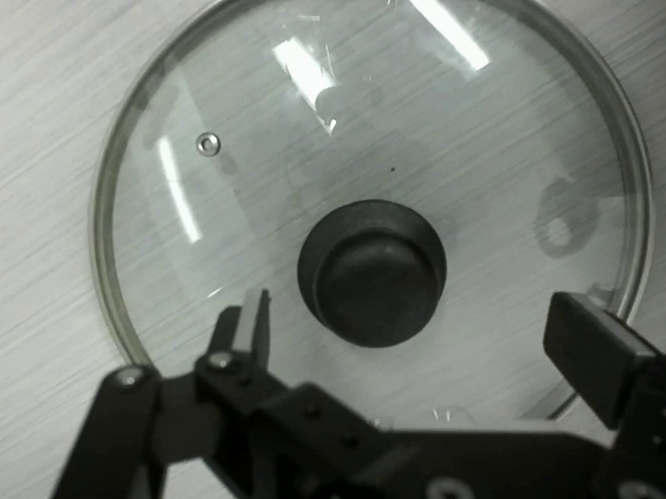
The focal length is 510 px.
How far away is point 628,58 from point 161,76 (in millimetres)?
200

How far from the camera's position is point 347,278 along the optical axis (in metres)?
0.188

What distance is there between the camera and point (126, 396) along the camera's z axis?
0.324ft

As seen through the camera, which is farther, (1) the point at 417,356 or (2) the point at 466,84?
(1) the point at 417,356

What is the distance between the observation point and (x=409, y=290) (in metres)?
0.188

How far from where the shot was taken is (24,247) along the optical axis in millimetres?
242

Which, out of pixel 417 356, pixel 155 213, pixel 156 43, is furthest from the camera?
pixel 417 356

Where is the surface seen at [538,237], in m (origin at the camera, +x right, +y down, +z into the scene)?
(0.096, -0.006, 0.242)

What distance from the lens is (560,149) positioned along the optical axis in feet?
0.758

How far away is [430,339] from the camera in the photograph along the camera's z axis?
0.843 feet

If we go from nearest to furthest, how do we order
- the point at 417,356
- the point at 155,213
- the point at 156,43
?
the point at 156,43
the point at 155,213
the point at 417,356

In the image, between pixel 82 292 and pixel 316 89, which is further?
pixel 82 292

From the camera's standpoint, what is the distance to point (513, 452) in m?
0.093

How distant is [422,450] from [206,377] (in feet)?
0.162

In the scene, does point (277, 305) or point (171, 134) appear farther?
point (277, 305)

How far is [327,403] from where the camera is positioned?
9.4 cm

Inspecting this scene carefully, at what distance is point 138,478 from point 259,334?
0.181 ft

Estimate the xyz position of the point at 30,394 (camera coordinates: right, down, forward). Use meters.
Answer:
(-0.161, 0.077, 0.265)

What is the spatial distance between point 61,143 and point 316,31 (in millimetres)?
126

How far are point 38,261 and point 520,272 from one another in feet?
0.768

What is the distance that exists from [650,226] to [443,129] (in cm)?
10.6

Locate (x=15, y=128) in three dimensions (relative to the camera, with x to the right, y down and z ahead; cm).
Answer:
(-14.5, -5.5, 22.6)

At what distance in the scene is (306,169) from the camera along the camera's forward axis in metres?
0.233
